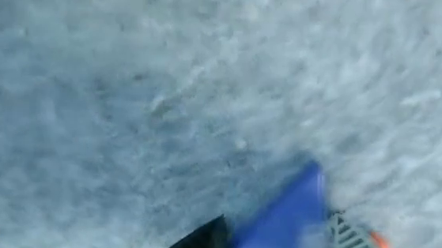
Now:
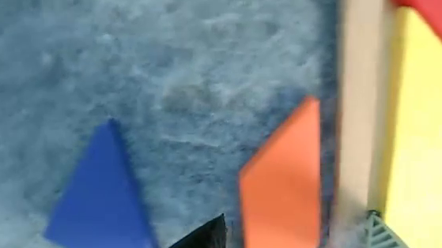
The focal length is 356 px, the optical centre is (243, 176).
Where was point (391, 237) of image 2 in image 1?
on the gripper
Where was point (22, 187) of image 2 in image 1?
out of view
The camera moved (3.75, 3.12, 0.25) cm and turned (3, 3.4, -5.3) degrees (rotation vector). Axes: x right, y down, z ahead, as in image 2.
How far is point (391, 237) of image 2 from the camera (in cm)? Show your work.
In image 1: it moves with the camera, so can't triangulate
Estimated depth ≈ 10.7 cm
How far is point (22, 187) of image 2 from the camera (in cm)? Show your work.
In image 1: out of view, so can't triangulate
Estimated depth ≈ 12.2 cm
